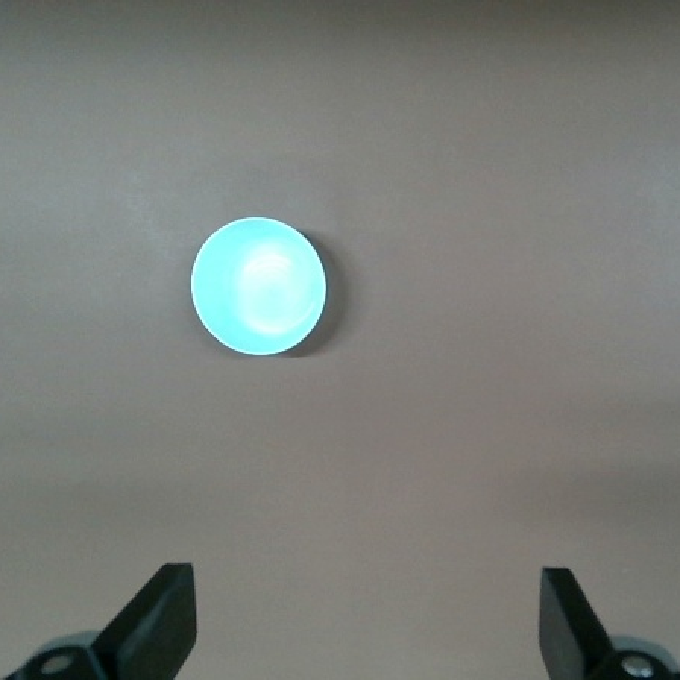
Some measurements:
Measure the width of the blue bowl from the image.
12.1 centimeters

